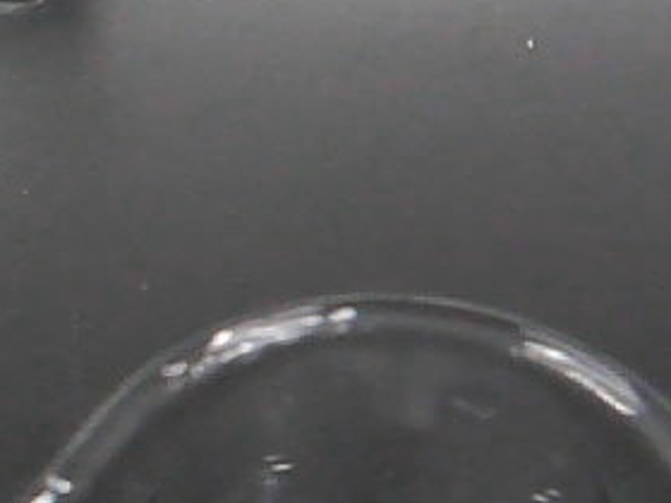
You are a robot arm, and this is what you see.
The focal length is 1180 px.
Input: If you measured from the camera, would the spot at pixel (602,302) or the spot at pixel (358,190) be closer?
Output: spot at pixel (602,302)
Input: What's the distance from my viewpoint to the spot at pixel (240,307), in m? No need to be exact.
Output: 0.40
Input: Which is closer to where the photo was taken from, the spot at pixel (403,271) or the spot at pixel (463,468)?
Output: spot at pixel (463,468)
Input: Not the pixel distance, the real one: how far is the spot at pixel (602,302) from the spot at pixel (291,180), in m? No need to be exact.
Output: 0.15
Input: between the spot at pixel (487,3) and the spot at pixel (291,180) which is further from camera
Output: spot at pixel (487,3)
Input: Calculate the distance from the spot at pixel (358,190) to the spot at pixel (487,3). Use m. No need to be exact.
Output: 0.24
